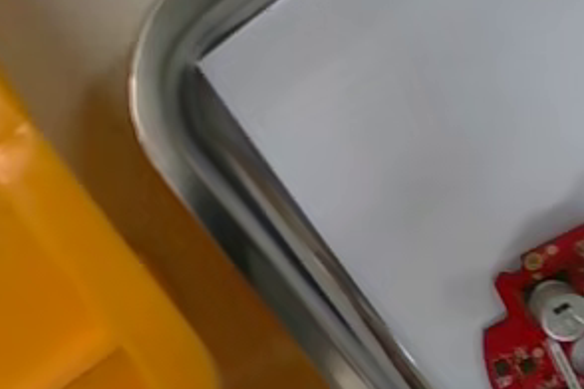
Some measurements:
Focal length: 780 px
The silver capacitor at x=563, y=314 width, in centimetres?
2.0

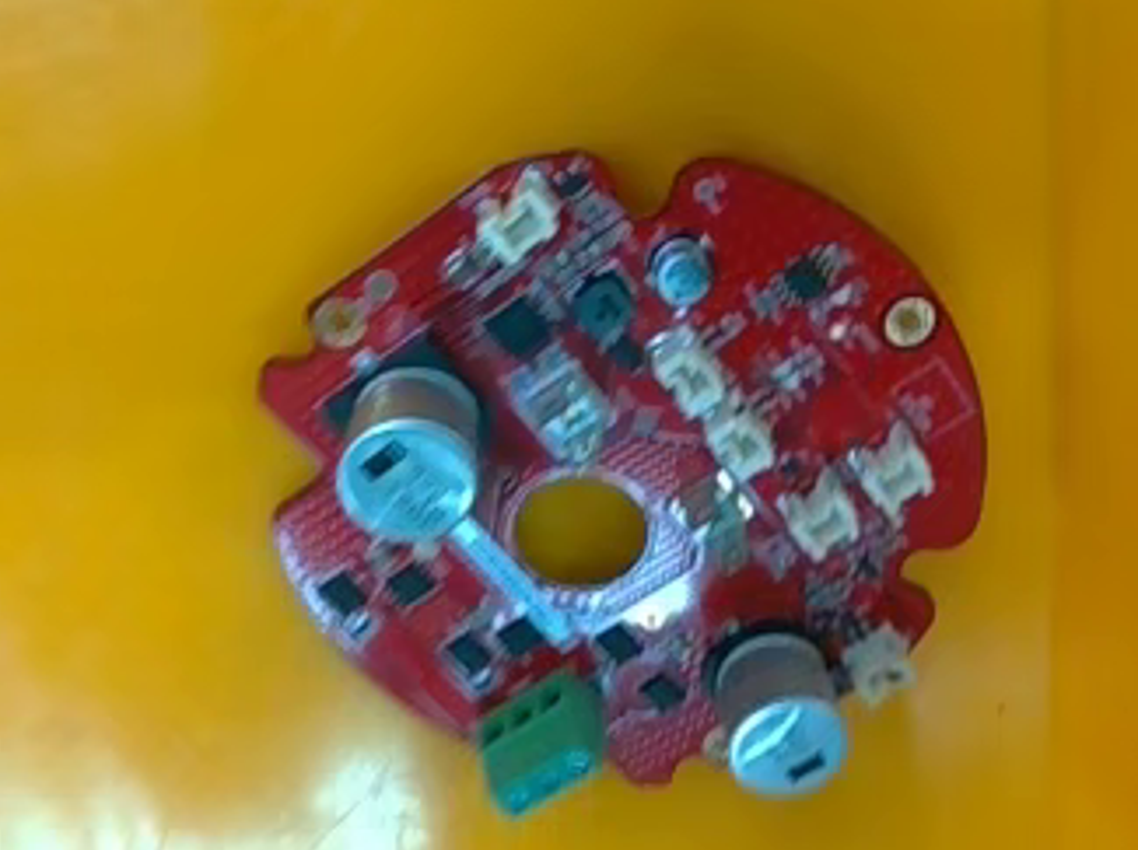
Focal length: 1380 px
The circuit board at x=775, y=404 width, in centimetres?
9.0

